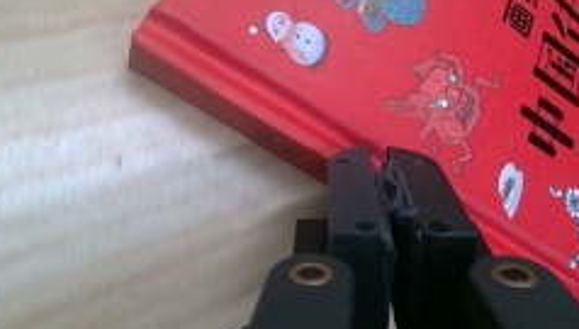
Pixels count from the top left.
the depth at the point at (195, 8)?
About 9.2 cm.
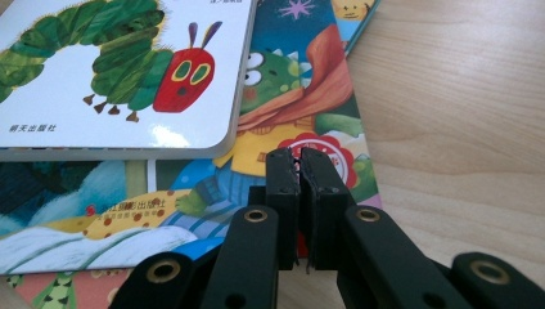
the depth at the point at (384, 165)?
About 14.5 cm.
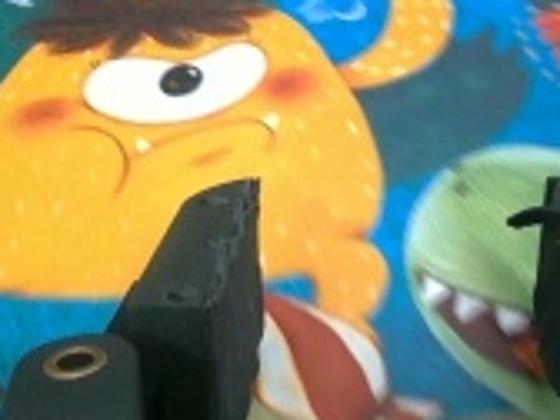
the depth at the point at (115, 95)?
About 14.4 cm.
